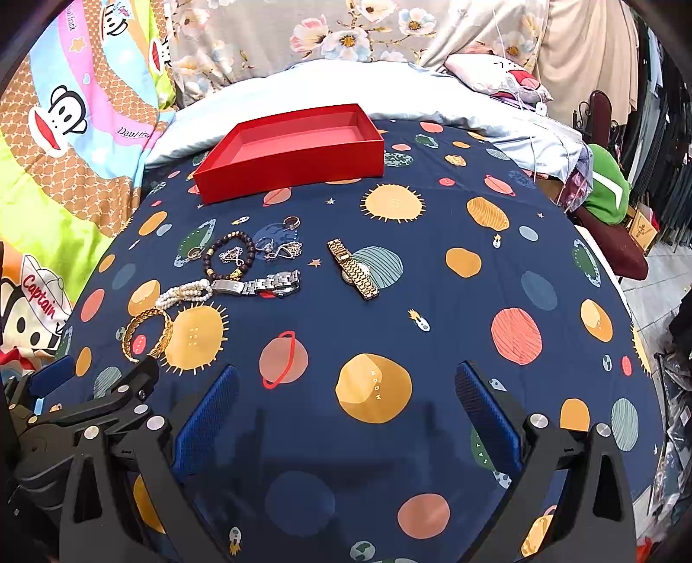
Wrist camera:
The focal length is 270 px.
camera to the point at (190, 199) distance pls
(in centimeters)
33.3 cm
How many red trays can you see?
One
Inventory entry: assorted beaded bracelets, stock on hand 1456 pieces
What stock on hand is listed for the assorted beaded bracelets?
1456 pieces
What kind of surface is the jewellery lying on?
A dark blue, space-patterned cloth
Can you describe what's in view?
Bracelets, watches and other jewellery lie near an open red tray on a navy cloth printed with planets and suns, with your black gripper jaws in the foreground and clothes hanging at the right.
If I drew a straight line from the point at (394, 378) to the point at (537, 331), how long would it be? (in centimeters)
12.3 cm
